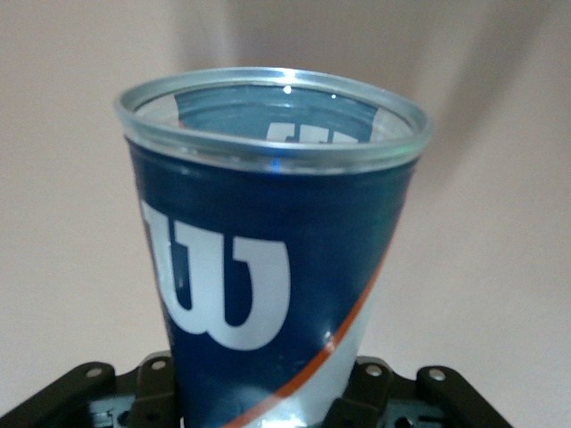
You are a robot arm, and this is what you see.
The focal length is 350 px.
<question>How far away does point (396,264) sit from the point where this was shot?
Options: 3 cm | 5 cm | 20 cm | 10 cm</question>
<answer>20 cm</answer>
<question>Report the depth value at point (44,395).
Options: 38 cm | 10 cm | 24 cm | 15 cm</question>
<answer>10 cm</answer>
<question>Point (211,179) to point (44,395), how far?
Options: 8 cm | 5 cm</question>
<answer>8 cm</answer>
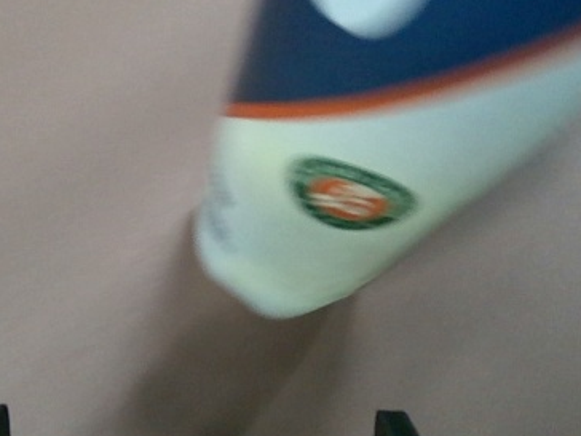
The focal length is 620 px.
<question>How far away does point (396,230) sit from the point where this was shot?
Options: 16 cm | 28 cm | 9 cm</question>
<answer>16 cm</answer>
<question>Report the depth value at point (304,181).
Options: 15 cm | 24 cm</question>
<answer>15 cm</answer>
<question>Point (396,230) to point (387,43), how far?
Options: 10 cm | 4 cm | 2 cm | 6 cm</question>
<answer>6 cm</answer>
